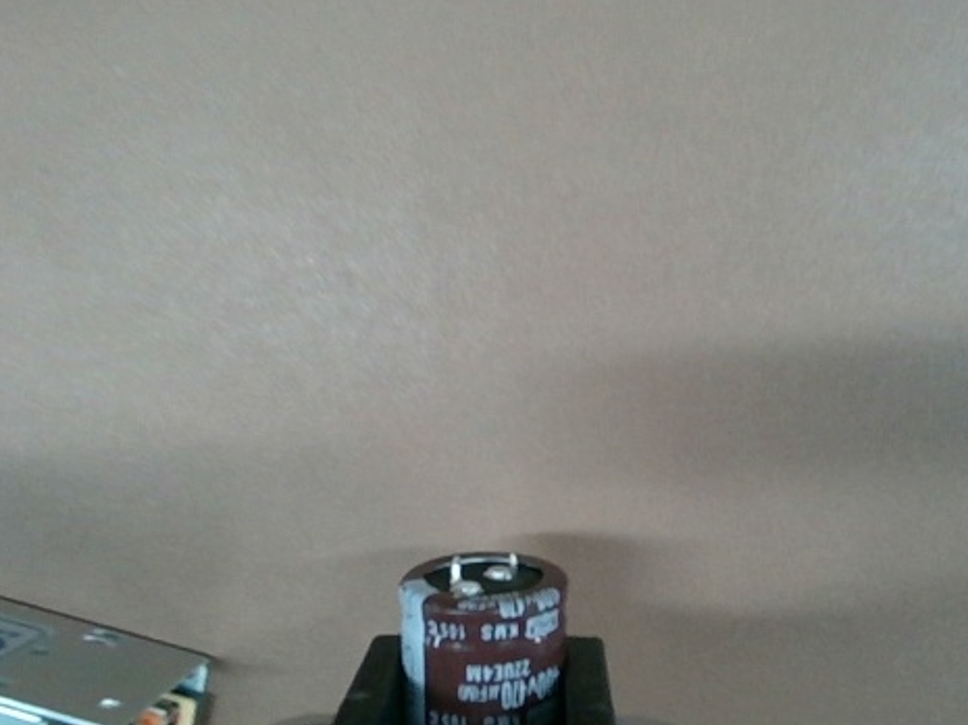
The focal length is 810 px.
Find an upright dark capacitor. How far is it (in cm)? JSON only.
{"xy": [484, 690], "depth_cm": 13.2}
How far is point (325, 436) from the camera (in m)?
0.191
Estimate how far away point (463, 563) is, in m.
0.148
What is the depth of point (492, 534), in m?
0.190
